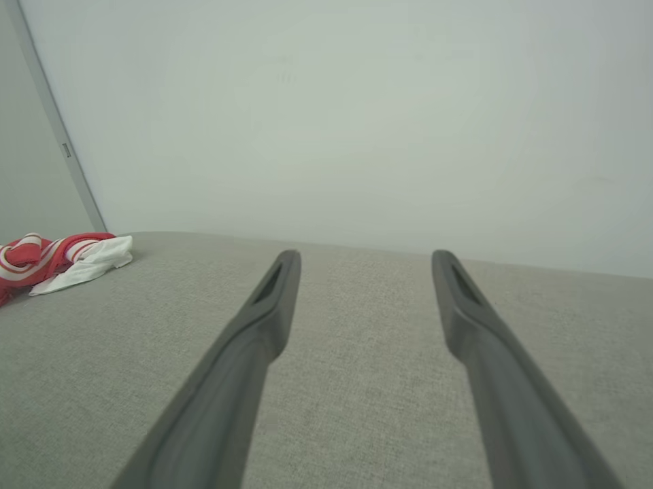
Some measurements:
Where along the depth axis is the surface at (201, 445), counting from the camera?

0.059 m

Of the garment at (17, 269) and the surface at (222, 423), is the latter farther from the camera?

no

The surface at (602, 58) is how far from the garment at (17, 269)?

0.843 m

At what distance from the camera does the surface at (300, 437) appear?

0.227 m

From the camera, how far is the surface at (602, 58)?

0.410 m

